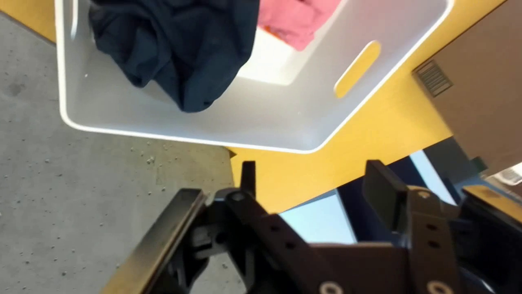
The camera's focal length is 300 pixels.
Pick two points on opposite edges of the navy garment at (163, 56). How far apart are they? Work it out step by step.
Real size ~ 18.8 cm
Opposite edges: (111, 56), (249, 56)
Apparent size = 249 - 111 = 138 px
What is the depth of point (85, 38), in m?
0.379
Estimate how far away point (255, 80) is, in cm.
53.6
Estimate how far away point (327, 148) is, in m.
0.805
